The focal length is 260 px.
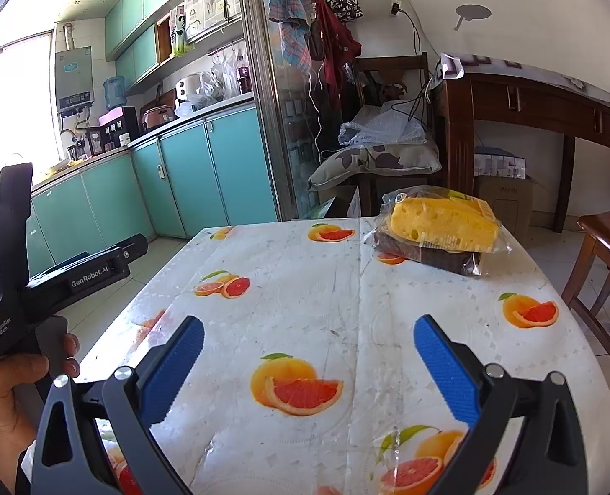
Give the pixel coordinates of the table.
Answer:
[311, 296]

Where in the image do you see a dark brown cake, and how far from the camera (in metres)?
(448, 259), 0.248 metres

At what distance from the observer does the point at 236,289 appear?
0.295 m

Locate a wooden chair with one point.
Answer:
[604,258]

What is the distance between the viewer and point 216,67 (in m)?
1.354

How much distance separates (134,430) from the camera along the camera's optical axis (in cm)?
4.0

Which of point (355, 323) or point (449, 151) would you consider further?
point (449, 151)

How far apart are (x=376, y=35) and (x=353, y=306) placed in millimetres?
1419

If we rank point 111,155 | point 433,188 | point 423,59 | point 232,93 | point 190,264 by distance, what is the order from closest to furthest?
point 433,188
point 190,264
point 423,59
point 232,93
point 111,155

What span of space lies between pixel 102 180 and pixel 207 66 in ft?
3.561

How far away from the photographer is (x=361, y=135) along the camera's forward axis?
0.856 metres

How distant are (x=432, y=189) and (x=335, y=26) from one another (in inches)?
42.04

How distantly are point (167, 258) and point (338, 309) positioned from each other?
1.460m

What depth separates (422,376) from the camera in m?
0.158

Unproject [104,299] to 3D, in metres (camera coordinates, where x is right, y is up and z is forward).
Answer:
(-1.126, -0.296, 1.106)

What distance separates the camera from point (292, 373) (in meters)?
0.185

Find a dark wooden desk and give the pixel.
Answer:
(541, 108)

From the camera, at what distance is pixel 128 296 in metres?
1.115

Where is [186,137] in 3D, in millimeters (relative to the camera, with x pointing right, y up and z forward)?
(-625, 579, 1170)

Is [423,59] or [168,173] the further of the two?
[168,173]

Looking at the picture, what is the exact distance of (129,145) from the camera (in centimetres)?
138.0
